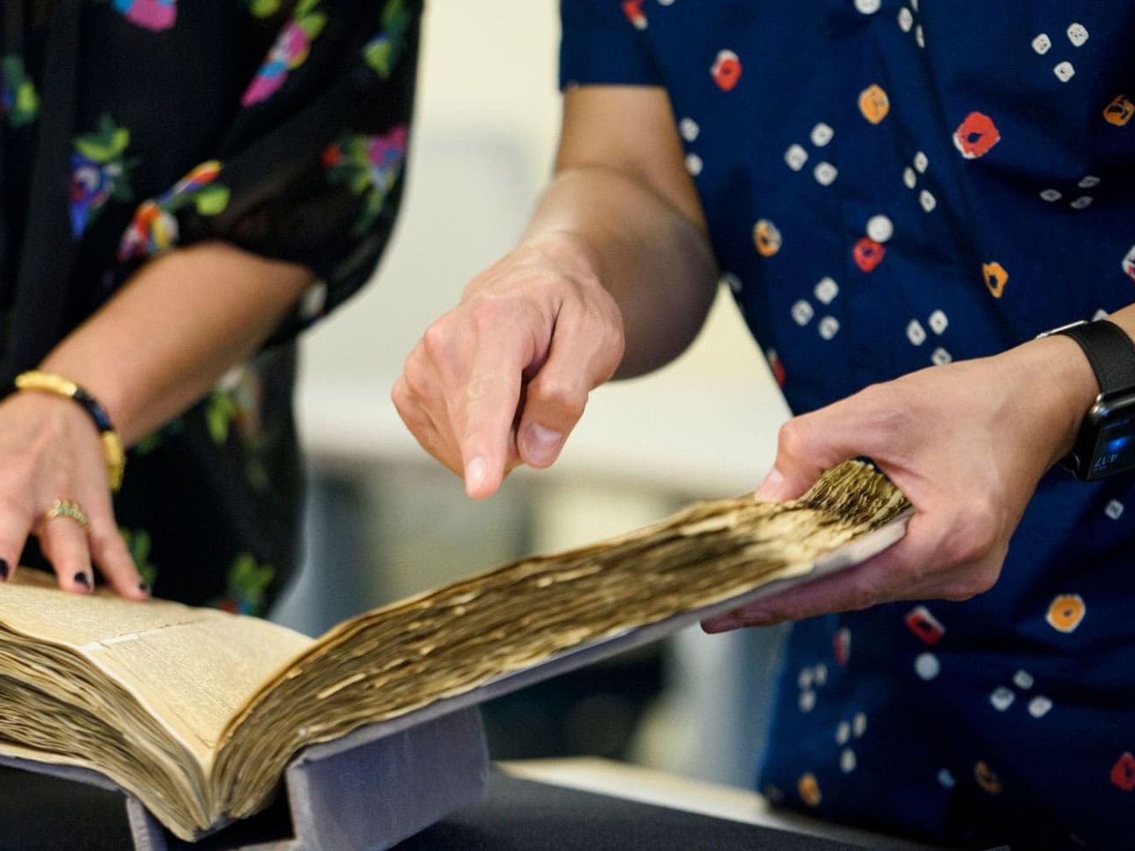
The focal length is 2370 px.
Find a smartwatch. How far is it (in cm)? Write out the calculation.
Location: (1114, 403)
Edge pixels: (1108, 321), (1119, 473)
Size in the image = sqrt((1119 - 1108)^2 + (473 - 321)^2) = 152 px
True size: about 5.2 cm
Distance = focal length * true size / size in the image = 2370 * 5.2 / 152 = 81.1 cm
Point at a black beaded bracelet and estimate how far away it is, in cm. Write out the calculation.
Location: (90, 408)
Edge pixels: (42, 371), (125, 472)
Size in the image = sqrt((125 - 42)^2 + (472 - 371)^2) = 131 px
True size: about 5.7 cm
Distance = focal length * true size / size in the image = 2370 * 5.7 / 131 = 103.1 cm
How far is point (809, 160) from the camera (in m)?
0.996
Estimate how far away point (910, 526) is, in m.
0.766
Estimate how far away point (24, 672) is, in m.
0.755
